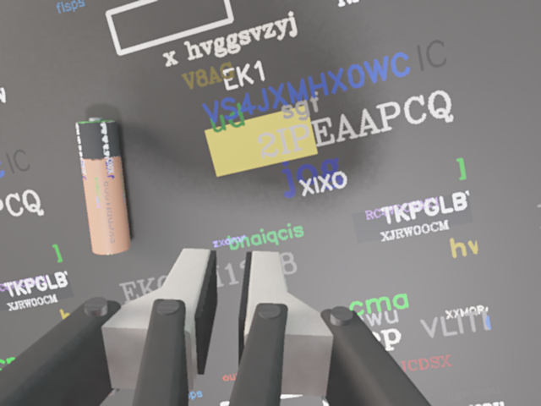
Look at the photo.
Check if the battery at pixel (104, 185) is closer to camera than the spot at pixel (8, 309). yes
Check if the spot at pixel (469, 2) is closer to camera than the spot at pixel (477, 316). yes
What's the depth to the spot at pixel (478, 57)? No need to be exact. 15 cm
